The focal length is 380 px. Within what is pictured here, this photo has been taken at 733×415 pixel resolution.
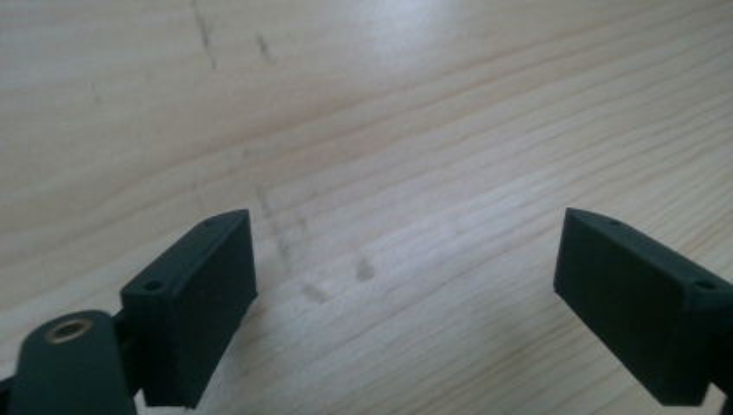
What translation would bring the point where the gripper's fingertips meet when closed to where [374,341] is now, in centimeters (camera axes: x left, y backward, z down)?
(0.7, -1.5, 3.8)

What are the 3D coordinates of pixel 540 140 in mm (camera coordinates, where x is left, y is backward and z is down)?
(-79, -171, -31)

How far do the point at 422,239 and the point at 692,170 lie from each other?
0.439 feet

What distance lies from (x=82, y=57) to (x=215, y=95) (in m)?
0.061

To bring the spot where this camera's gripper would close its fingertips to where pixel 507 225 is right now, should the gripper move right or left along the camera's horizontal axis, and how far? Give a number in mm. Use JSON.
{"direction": "right", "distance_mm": 47}

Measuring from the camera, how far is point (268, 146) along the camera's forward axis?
0.158 meters

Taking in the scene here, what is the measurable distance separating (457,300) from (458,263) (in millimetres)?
14

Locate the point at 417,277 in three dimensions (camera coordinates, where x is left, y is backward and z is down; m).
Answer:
(-0.019, -0.139, 0.026)

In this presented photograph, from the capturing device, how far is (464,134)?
0.553 ft

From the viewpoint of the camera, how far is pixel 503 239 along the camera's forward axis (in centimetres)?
14.9

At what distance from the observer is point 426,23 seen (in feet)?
0.645

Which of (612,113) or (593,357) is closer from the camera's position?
(593,357)

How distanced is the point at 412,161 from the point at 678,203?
0.118 metres

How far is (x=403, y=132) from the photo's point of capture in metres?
0.166

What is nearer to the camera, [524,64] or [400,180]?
[400,180]

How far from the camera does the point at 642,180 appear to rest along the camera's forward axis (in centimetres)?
16.6

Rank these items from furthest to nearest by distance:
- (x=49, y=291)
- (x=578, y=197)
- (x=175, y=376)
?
(x=578, y=197), (x=49, y=291), (x=175, y=376)

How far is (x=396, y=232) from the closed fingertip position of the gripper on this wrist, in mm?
33

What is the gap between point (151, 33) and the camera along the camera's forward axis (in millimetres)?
174

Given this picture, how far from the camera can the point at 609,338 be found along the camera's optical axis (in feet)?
0.266

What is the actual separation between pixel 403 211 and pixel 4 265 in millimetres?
141

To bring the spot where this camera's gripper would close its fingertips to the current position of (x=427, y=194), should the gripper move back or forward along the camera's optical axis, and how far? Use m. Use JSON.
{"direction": "forward", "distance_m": 0.041}

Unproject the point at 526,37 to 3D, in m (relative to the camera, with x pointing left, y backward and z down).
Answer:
(-0.084, -0.196, -0.090)

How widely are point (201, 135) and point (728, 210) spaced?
23.0 cm

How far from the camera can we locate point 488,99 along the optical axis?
0.580ft

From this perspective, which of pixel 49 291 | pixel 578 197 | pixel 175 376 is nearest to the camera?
pixel 175 376

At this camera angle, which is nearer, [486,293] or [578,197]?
[486,293]
